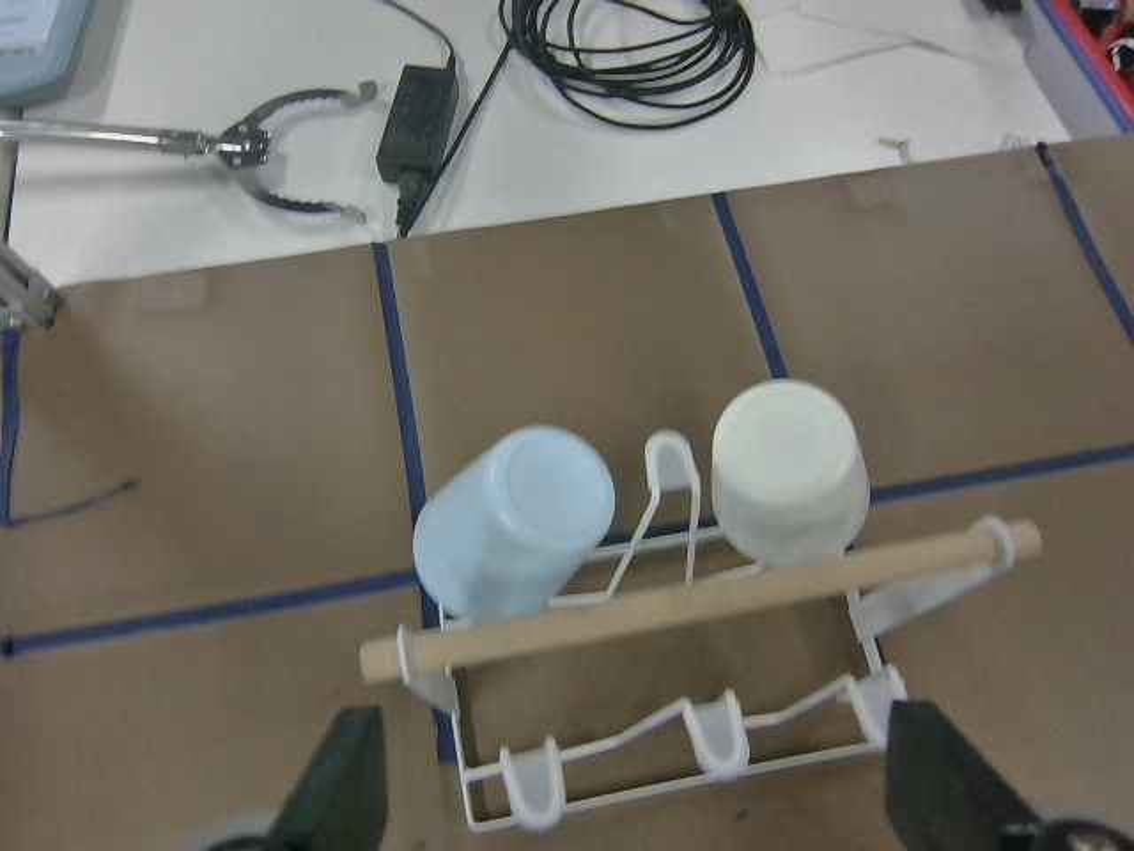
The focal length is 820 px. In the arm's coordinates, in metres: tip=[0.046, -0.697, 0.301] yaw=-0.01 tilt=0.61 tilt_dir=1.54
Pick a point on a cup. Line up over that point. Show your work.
Cup: at (518, 522)
Spot straight below the gripper: (595, 819)
Gap right in the image ≈ -0.031 m
Gap up in the image ≈ 0.095 m
Image right, in the arm's axes = (cos(yaw), sin(yaw)) = (cos(-0.01), sin(-0.01)) = (1.000, -0.010)
Image up, in the arm's axes = (-sin(yaw), cos(yaw)) = (0.010, 1.000)
Move = gap right × image right + gap up × image up = -0.031 × (1.000, -0.010) + 0.095 × (0.010, 1.000) = (-0.030, 0.095) m
Goal = tip + move = (0.046, -0.697) + (-0.030, 0.095) = (0.016, -0.602) m
Length of the move = √((-0.030)² + 0.095²) = 0.100 m
Lined up before moving (within 0.02 m)? 0.100 ≥ 0.02, so no
